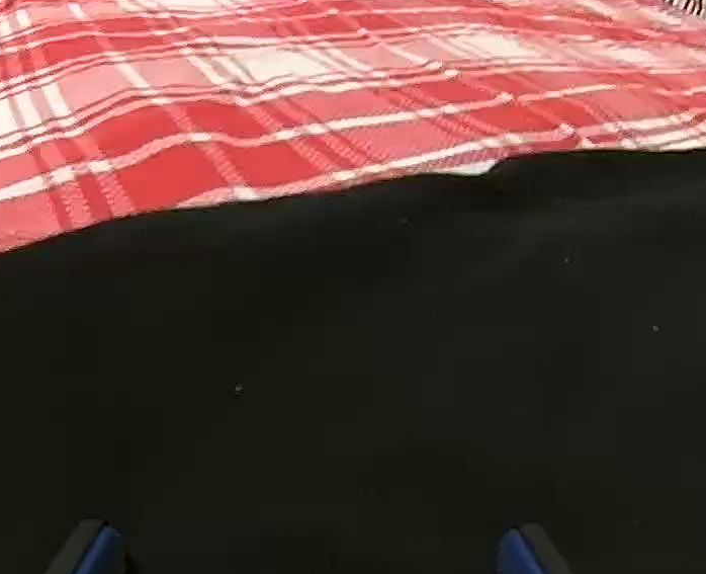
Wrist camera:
- How far is the spot at pixel (112, 20) from where the picture was taken?
- 14.4 inches
- How far is the spot at pixel (541, 310) from where the picture was taken?
- 6.7 inches
- How far is the spot at pixel (336, 82) from where the picture was taken?
- 11.9 inches
- How far is the spot at pixel (633, 217) from where the picture was taken?
- 8.5 inches
